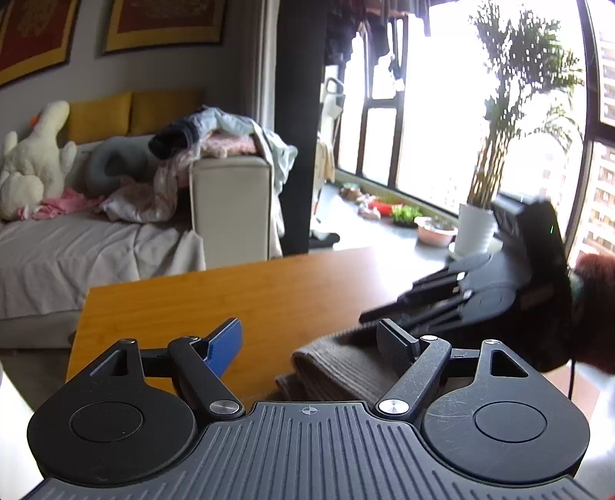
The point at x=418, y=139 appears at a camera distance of 2.02 metres.
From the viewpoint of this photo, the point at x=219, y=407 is 0.06 metres away.
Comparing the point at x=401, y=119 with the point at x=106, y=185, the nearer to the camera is the point at x=106, y=185.
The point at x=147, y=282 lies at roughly 0.31 metres from the camera.
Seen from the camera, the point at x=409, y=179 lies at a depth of 2.18 metres.
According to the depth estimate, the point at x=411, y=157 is 2.13 metres from the camera.
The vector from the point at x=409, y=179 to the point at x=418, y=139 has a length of 0.34 metres.
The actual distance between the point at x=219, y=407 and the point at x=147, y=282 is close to 0.31 metres.
